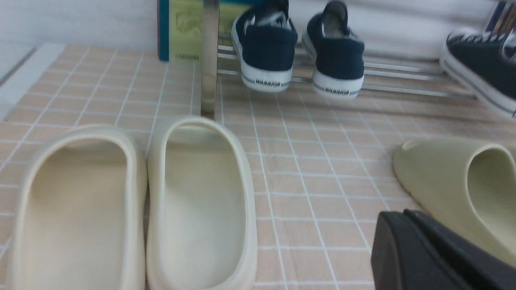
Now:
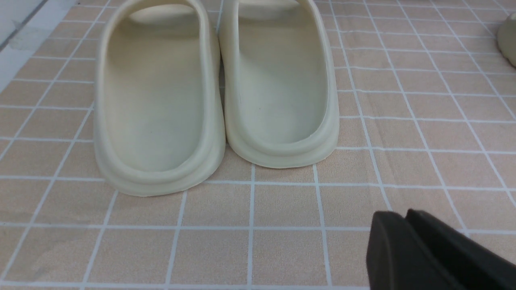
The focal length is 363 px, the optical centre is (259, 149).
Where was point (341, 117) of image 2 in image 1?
[259, 249]
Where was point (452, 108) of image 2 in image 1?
[357, 235]
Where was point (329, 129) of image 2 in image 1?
[245, 268]
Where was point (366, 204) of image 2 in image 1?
out of view
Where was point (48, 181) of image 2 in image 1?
out of view
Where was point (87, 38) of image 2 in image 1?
[10, 160]
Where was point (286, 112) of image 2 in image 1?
[207, 250]
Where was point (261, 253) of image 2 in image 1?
out of view
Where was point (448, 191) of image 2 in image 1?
out of view
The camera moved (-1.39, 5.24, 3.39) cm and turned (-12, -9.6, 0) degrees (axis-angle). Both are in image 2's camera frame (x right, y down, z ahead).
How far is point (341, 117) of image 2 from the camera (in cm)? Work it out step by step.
Same point in image 1: (259, 249)
Lens distortion: small
Corrected for the turn = (259, 249) rotated by (12, 9.6, 0) degrees = (320, 171)
Parallax in y = 171 − 117 = 54 px
Pixels from centre = 171 − 149 = 22 px
Depth = (focal length × move down − pixels from centre × move ahead) ÷ parallax = (363 × 5.24 − 22 × 3.39) ÷ 54 = (1902.12 − 74.58) ÷ 54 = 1827.54 ÷ 54 = 33.8 cm
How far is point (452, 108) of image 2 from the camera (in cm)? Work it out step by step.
Same point in image 1: (357, 235)
Lens distortion: small
Corrected for the turn = (357, 235) rotated by (12, 9.6, 0) degrees = (422, 160)
Parallax in y = 160 − 108 = 52 px
Pixels from centre = 160 − 149 = 11 px
Depth = (focal length × move down − pixels from centre × move ahead) ÷ parallax = (363 × 5.24 − 11 × 3.39) ÷ 52 = (1902.12 − 37.29) ÷ 52 = 1864.83 ÷ 52 = 35.9 cm
